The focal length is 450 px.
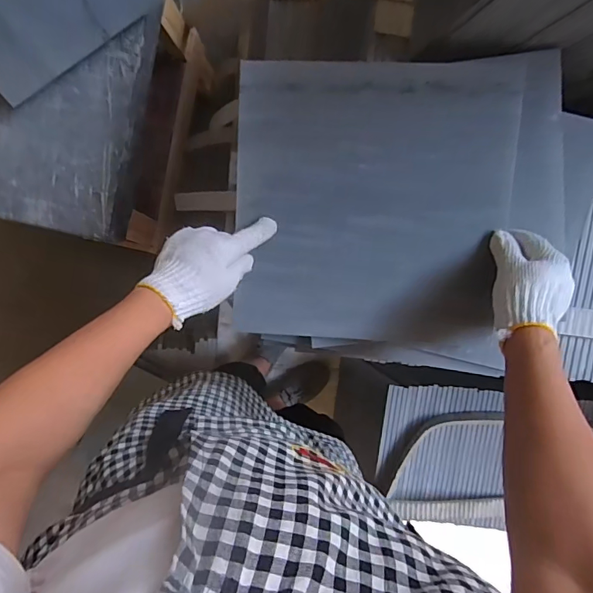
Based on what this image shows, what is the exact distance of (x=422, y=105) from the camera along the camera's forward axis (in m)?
0.51

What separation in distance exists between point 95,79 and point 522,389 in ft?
2.58

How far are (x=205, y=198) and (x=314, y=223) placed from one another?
533 millimetres

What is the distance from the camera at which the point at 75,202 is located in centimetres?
77.3

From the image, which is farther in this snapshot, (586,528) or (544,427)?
(544,427)

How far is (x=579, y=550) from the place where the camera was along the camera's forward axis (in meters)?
0.30

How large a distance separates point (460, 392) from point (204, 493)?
82.8 centimetres

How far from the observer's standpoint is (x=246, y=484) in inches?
8.41

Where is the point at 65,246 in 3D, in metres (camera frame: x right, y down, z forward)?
(-0.638, -0.136, 1.215)

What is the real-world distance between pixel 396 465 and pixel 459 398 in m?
0.19

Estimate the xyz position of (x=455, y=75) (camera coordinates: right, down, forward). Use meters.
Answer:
(0.169, -0.237, 0.509)

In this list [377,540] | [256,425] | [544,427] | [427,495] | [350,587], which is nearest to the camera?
[350,587]

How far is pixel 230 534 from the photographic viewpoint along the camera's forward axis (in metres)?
0.18

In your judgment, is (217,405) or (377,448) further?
(377,448)

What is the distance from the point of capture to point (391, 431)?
0.95m

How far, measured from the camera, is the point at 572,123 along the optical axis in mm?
544

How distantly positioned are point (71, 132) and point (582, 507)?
0.86 m

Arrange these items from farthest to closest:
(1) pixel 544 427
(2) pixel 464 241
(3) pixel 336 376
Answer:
(3) pixel 336 376 > (2) pixel 464 241 > (1) pixel 544 427

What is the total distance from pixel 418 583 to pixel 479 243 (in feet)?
1.31

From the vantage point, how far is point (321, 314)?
538 mm

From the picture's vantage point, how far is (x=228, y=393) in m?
0.61

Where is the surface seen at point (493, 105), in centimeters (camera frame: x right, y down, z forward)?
(20.9, -20.2, 50.6)

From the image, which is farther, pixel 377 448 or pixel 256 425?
pixel 377 448
